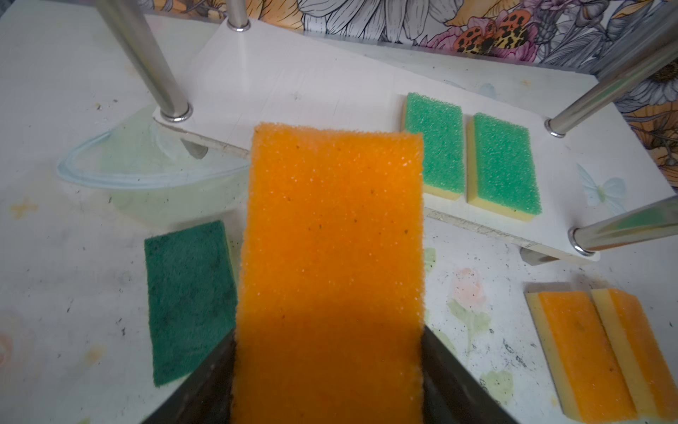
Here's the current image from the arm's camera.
Suppose the light green sponge @ 502,175 is moved to where the orange sponge @ 330,314 now sits. Which way does it go in the image, left or right?
left
Approaching the orange sponge @ 330,314 to sweep it over to the light green sponge @ 502,175: come at it from the right or left, in camera terms?
left
Plotting raw top-origin pixel (x, y) centers on a standard y-up chart, which point sits nearer the chart's bottom, the light green sponge @ 502,175 or the orange sponge @ 330,314?
the light green sponge
Assuming identical actual sizes, which would cover more pixels: the light green sponge @ 502,175 or the orange sponge @ 330,314?
the orange sponge
If the light green sponge @ 502,175 and the orange sponge @ 330,314 were slid sideways until both sat on one line of sight from the camera, which would block the view of the other, the orange sponge @ 330,314 or the light green sponge @ 502,175?
the orange sponge
